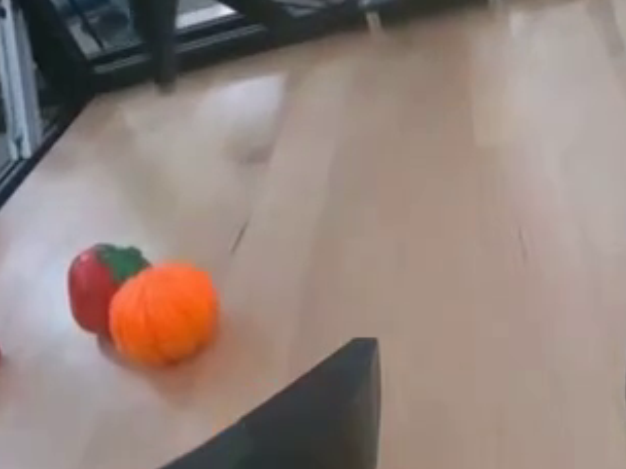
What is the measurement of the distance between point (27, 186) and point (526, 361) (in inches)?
18.66

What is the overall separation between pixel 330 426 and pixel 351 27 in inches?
23.91

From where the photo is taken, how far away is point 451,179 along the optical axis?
38.6 cm

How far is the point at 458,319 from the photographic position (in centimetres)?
29.6

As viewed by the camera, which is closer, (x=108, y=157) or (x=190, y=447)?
(x=190, y=447)

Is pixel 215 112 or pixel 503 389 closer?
pixel 503 389

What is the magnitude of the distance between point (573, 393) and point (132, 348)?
203 mm

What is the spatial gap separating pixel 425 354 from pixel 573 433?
77 mm

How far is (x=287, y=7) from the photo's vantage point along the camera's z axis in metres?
0.651

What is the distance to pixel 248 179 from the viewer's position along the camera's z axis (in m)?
0.474

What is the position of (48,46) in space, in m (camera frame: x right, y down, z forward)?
(-0.245, -0.177, 0.702)

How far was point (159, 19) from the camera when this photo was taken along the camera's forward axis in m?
0.275

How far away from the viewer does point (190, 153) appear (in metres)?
0.542

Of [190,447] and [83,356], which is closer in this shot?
[190,447]

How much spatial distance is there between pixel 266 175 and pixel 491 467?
11.22 inches

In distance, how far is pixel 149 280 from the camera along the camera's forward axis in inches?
13.50

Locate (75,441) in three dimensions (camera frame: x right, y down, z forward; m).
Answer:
(-0.108, 0.097, 0.329)

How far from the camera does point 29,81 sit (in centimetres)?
68.0

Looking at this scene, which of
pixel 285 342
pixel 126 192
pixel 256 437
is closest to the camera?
pixel 256 437

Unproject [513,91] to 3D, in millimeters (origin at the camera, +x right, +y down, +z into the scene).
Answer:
(136, -97, 442)

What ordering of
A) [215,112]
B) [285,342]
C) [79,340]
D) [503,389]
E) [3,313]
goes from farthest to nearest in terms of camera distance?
[215,112]
[3,313]
[79,340]
[285,342]
[503,389]

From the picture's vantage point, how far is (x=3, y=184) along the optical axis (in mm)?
620

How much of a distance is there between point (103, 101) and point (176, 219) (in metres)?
0.297
